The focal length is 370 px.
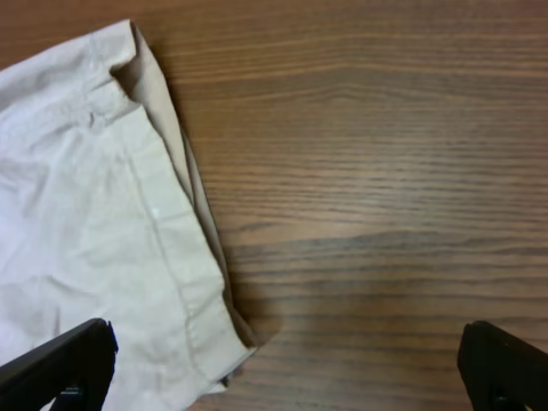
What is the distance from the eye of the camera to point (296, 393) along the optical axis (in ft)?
0.726

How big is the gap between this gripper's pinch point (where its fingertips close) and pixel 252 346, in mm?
146

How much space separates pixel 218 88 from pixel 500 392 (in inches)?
9.18

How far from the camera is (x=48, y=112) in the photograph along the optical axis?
0.282 meters

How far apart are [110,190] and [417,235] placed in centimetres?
21.2

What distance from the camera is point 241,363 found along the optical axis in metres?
0.231

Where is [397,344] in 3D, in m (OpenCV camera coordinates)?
(0.071, 0.079, 0.209)

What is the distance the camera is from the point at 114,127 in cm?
26.9

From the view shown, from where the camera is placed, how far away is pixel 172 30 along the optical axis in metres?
0.272

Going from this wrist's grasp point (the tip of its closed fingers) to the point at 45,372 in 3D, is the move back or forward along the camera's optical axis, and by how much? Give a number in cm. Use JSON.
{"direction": "back", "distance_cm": 2.5}

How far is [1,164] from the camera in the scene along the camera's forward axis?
29.6cm

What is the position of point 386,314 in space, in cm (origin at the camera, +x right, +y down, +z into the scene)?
(6.5, 6.3, 21.2)

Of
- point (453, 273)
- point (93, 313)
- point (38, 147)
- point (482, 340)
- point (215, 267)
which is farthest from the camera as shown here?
point (38, 147)

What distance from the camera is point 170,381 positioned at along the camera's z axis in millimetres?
243

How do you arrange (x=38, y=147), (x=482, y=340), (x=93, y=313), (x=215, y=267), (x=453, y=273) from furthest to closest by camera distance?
(x=38, y=147)
(x=93, y=313)
(x=215, y=267)
(x=453, y=273)
(x=482, y=340)

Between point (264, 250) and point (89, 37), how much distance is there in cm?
19.3

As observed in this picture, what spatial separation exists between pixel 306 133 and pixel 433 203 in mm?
88

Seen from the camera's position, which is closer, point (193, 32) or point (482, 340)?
point (482, 340)

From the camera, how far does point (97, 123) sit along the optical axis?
0.272 m

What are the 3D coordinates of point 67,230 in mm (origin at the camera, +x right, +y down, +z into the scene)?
(-152, 18, 277)

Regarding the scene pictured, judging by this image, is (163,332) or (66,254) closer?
(163,332)

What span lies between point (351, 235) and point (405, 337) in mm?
65

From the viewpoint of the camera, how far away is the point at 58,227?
0.917 ft

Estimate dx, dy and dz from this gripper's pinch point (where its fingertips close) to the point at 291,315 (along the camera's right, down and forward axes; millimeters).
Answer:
(8, 33, 132)

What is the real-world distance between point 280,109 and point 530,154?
150 mm

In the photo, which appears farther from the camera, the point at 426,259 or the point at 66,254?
the point at 66,254

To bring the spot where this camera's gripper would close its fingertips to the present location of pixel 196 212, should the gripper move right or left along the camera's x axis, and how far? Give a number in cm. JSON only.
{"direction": "left", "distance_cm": 5.5}
